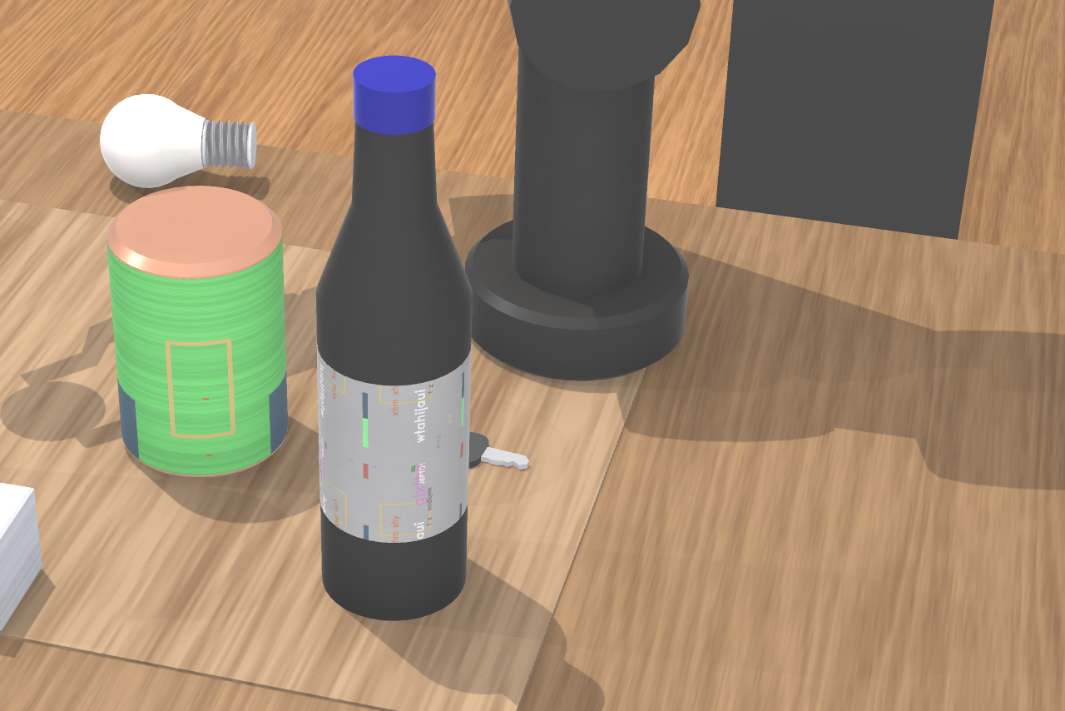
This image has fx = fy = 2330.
Prompt: How far does the bottle at <393, 365> sit from the bulb at <170, 141>?
A: 18.0 cm
B: 79.8 cm
C: 37.9 cm
Response: C

Prompt: Can you tell me whether the bottle at <393, 365> or the bulb at <170, 141> is closer to the camera?
A: the bulb
B: the bottle
Response: B

Prompt: Not the pixel distance, the real one: how far is the can at <199, 330> from the surface at <165, 500>?
A: 8.2 cm
B: 26.7 cm
C: 14.8 cm
Response: A

Prompt: how far away is the surface at <754, 550> from the surface at <1019, 518>
A: 12.2 cm
B: 24.5 cm
Response: A

Prompt: Is the surface at <1027, 235> farther from the camera than the can at <199, 330>, or is it the other way around?
A: the surface at <1027, 235>
B: the can at <199, 330>
Response: A

Prompt: depth from camera for the surface at <102, 316>
A: 227.2 cm
B: 457.6 cm
C: 112.8 cm
Response: C

Prompt: Tell me the distance between the camera and the surface at <1019, 518>.
A: 59.3 cm
B: 101.9 cm
C: 175.0 cm
Response: B

